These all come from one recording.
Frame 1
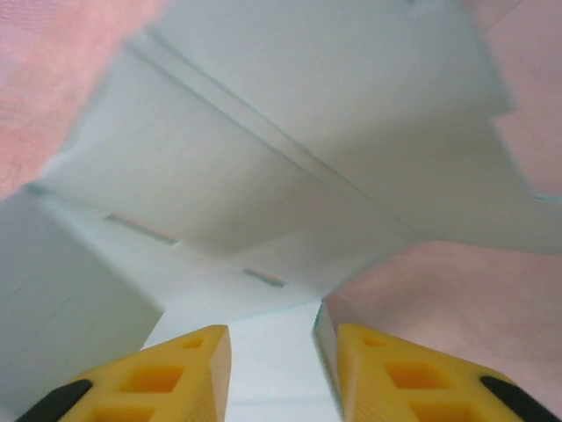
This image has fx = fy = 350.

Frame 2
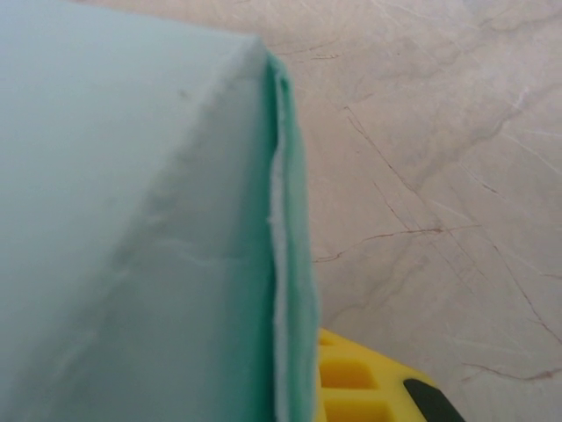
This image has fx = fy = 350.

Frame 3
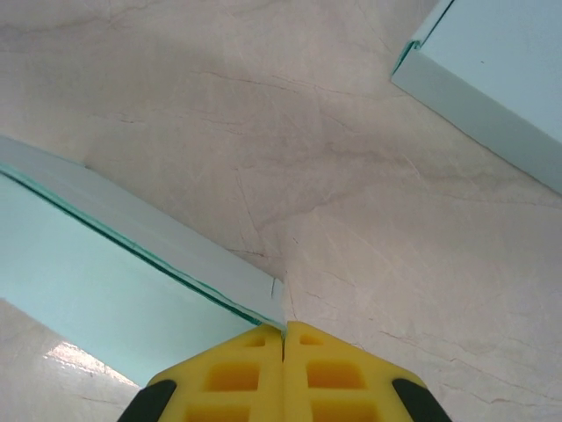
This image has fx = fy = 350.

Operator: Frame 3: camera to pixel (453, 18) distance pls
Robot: 190 mm
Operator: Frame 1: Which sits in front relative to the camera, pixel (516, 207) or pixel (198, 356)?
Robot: Pixel (198, 356)
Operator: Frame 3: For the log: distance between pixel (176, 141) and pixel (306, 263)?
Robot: 116 mm
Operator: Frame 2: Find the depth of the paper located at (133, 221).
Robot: 112 mm
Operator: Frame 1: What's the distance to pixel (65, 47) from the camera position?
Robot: 318 mm
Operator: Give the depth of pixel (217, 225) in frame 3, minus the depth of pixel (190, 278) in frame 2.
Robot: 115 mm
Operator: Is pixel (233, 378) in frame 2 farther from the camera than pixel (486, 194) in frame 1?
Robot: No
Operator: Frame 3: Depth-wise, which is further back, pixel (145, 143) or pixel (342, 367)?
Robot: Pixel (145, 143)
